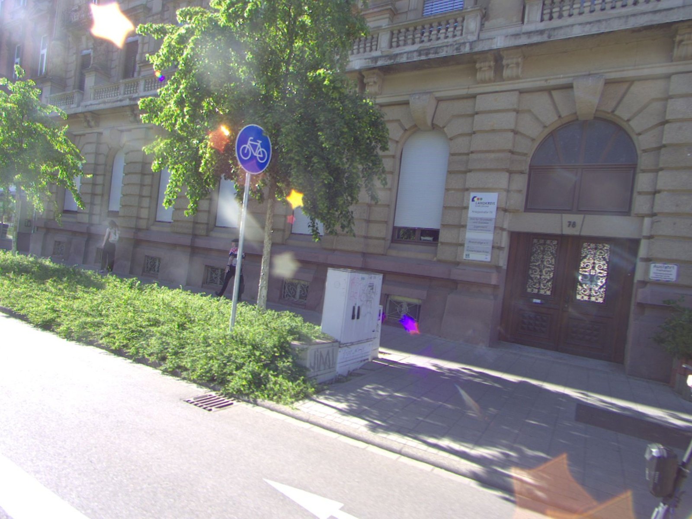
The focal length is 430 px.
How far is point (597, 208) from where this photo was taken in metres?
8.99

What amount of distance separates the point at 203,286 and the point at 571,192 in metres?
11.0

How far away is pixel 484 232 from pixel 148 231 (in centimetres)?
1257

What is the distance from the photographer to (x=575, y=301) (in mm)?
9292

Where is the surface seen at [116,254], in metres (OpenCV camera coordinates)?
(-8.85, -0.20, 16.19)

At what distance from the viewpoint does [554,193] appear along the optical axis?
943 cm

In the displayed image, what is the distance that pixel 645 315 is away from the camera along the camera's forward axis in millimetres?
8238

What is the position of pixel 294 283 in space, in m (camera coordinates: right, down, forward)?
(-1.53, 0.69, 12.48)

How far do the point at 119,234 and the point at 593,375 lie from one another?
1549 cm

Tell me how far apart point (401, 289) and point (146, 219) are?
10829 mm

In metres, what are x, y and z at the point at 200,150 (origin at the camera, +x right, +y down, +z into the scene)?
(-2.16, -1.55, 6.29)

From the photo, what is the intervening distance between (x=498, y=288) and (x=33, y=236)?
21477 millimetres

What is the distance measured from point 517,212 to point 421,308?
3.06 metres

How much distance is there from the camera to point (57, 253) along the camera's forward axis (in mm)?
19543

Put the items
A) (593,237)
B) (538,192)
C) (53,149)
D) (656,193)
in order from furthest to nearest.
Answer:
(53,149)
(538,192)
(593,237)
(656,193)

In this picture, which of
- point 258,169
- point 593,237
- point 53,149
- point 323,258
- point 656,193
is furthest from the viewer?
point 53,149

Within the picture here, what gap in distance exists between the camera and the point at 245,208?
6909 mm

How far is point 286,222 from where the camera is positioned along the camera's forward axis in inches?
504

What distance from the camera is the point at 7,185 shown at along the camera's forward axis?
11.8 m

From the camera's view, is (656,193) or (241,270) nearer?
(656,193)

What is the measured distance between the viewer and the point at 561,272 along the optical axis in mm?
9452

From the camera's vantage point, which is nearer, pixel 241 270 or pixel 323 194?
pixel 323 194

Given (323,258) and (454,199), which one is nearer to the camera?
(454,199)
